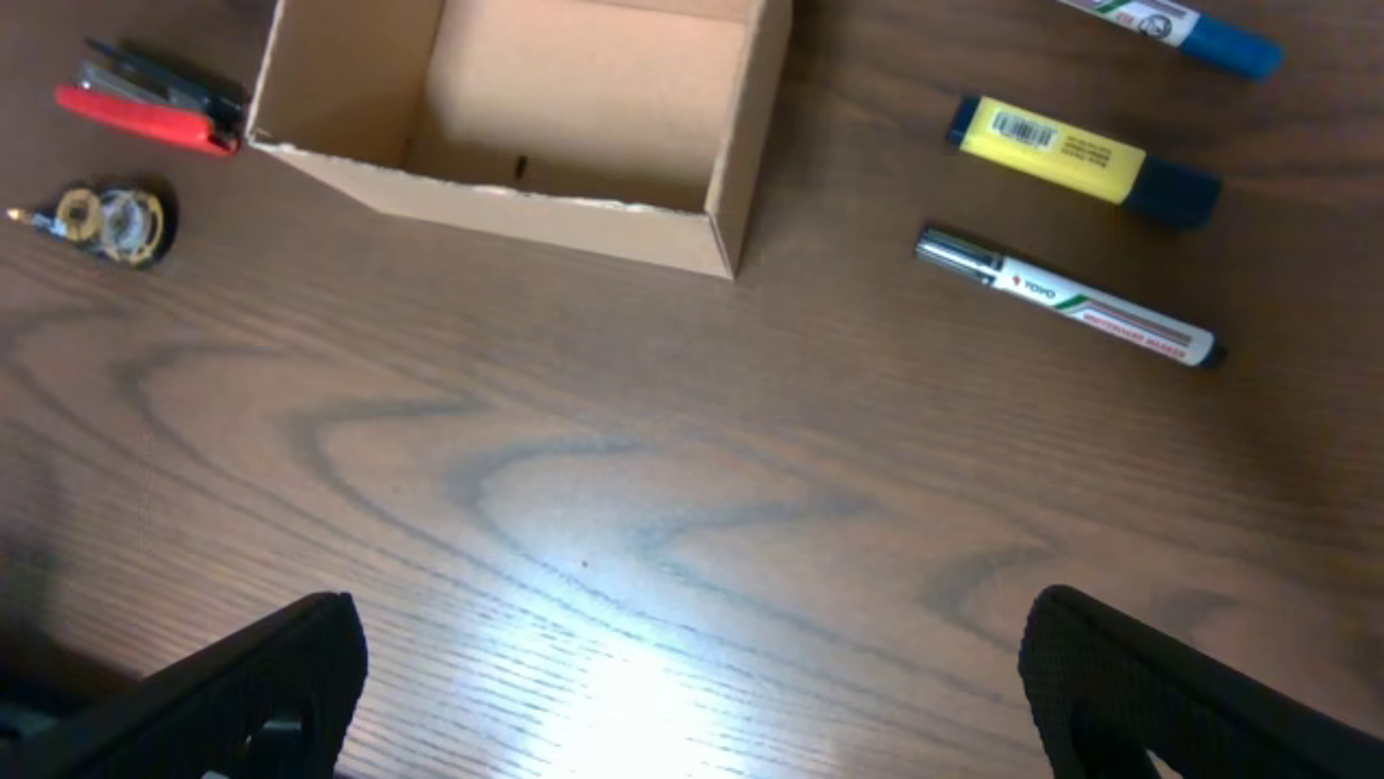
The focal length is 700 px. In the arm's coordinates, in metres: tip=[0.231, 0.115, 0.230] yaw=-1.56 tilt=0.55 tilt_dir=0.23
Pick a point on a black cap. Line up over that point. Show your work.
Black cap: at (1175, 193)
Where the gripper would land: (755, 512)
Error right in the image ≈ 0.183 m
Error up in the image ≈ 0.140 m
Image right, in the arm's axes = (cos(yaw), sin(yaw)) = (cos(-1.56), sin(-1.56)) = (0.011, -1.000)
Image up, in the arm's axes = (-sin(yaw), cos(yaw)) = (1.000, 0.011)
Move = error right × image right + error up × image up = 0.183 × (0.011, -1.000) + 0.140 × (1.000, 0.011) = (0.142, -0.181) m
New position = tip + move = (0.231, 0.115) + (0.142, -0.181) = (0.373, -0.066) m
Distance to move = √(0.142² + (-0.181)²) = 0.230 m
Lined up already (within 0.02 m)? 0.230 ≥ 0.02, so no
